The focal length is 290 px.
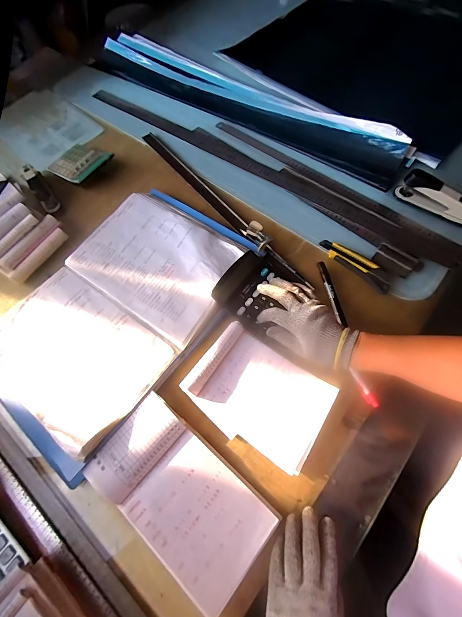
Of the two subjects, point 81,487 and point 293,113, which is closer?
point 81,487

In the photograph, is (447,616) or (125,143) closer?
(447,616)

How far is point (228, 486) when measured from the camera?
1.336 ft

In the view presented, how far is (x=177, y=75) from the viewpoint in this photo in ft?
2.69

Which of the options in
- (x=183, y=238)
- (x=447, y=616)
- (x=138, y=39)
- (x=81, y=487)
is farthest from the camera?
(x=138, y=39)

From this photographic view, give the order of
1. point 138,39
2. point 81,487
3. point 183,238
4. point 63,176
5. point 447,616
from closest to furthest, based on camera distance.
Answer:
1. point 447,616
2. point 81,487
3. point 183,238
4. point 63,176
5. point 138,39

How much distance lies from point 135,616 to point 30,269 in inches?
23.10

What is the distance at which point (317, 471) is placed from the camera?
42.7 cm

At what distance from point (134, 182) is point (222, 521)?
0.69 metres

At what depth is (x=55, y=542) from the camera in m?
0.41

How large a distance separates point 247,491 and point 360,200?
589 millimetres

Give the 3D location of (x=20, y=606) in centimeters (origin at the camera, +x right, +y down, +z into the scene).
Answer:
(-24.9, 35.1, 34.3)

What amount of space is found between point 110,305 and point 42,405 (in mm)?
191

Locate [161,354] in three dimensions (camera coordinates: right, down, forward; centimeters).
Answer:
(-11.5, 7.7, 48.2)

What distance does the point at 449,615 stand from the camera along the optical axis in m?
0.29

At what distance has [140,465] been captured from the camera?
0.41 metres

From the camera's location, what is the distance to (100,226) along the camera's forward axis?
23.45 inches

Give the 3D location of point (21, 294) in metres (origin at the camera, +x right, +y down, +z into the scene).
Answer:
(-0.417, -0.028, 0.579)

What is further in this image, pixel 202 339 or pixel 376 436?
pixel 376 436

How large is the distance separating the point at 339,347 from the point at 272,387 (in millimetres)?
128

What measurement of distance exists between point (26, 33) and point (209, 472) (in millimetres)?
2453

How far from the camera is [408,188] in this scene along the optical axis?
23.61 inches

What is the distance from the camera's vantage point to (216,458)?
0.42 metres
